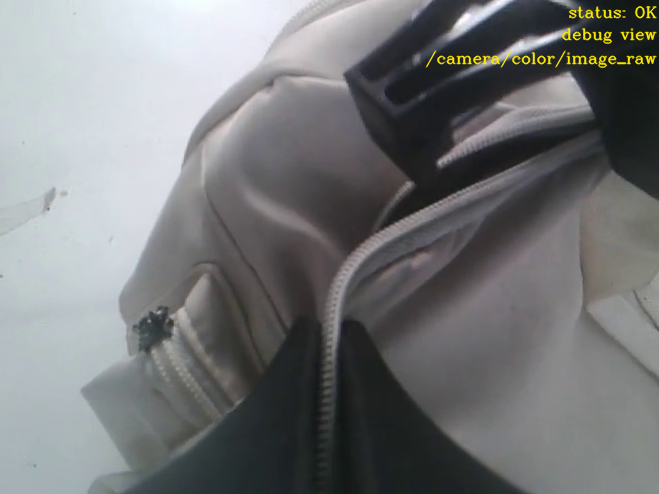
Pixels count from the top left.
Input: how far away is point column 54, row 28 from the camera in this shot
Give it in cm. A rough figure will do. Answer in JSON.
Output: {"result_cm": 37}
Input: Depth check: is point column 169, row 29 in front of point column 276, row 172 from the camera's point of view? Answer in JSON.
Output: {"result": false}
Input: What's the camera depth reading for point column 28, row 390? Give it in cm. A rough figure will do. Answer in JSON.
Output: {"result_cm": 27}
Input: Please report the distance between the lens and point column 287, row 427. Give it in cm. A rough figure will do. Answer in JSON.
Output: {"result_cm": 7}
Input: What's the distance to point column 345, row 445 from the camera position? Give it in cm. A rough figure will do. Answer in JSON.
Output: {"result_cm": 7}
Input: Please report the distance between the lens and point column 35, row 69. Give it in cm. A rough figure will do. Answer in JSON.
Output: {"result_cm": 35}
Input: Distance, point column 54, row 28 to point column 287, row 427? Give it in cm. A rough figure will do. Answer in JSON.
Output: {"result_cm": 39}
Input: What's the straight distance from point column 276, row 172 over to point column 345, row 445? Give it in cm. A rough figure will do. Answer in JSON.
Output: {"result_cm": 8}
